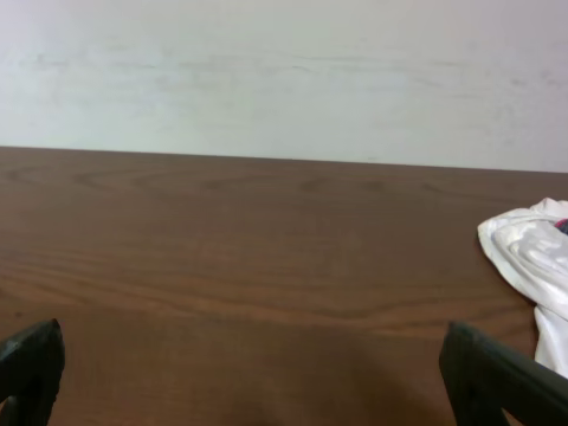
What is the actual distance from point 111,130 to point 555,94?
650 mm

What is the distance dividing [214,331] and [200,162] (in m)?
0.34

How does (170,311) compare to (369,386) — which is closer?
(369,386)

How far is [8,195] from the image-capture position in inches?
18.66

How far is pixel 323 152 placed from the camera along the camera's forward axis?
600mm

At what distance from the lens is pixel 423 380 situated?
0.932ft

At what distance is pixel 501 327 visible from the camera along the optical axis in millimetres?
333

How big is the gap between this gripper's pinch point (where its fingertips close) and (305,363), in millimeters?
210

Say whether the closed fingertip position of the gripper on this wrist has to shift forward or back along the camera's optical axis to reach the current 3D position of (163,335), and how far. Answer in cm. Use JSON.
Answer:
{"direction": "forward", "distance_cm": 20.6}

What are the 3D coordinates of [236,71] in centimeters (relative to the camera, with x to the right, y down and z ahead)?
(-7.0, -20.4, 54.8)

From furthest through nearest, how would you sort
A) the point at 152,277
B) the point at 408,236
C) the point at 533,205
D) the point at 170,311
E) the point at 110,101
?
the point at 110,101 > the point at 533,205 > the point at 408,236 > the point at 152,277 > the point at 170,311

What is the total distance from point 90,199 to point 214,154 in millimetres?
210

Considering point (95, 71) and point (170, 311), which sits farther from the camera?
point (95, 71)

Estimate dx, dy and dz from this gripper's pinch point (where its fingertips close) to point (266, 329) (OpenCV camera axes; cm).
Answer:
(-0.6, 6.0, 21.9)

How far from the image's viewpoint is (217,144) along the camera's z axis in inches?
23.87

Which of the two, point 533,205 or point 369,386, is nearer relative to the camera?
point 369,386

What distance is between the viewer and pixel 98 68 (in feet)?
1.84

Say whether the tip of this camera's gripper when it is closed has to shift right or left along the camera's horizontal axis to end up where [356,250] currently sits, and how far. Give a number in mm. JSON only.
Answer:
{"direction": "right", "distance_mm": 84}

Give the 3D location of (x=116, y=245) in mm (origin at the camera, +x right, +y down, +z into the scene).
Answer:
(-180, 35, 397)

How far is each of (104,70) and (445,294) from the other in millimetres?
548

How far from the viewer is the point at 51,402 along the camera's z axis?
0.285 feet

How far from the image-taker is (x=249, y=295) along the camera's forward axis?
13.65 inches

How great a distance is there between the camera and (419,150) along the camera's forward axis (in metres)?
0.59

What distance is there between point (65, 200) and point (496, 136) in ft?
1.97

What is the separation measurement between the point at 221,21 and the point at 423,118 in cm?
31.4

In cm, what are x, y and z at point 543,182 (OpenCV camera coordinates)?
(36.9, -4.3, 57.7)

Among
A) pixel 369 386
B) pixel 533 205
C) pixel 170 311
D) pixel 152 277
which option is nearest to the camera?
pixel 369 386
